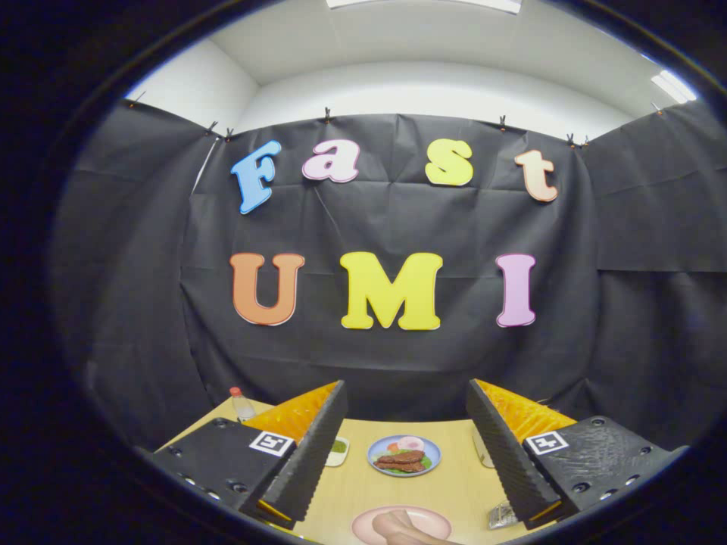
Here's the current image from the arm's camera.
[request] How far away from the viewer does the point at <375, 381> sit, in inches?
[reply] 30.9 inches
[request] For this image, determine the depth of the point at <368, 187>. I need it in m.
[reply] 0.863 meters
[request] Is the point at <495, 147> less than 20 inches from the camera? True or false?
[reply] false
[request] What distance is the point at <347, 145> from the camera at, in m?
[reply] 0.877 meters
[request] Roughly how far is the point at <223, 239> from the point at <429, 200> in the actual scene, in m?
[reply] 0.850 meters
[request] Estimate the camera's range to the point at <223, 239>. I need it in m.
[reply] 0.892 meters
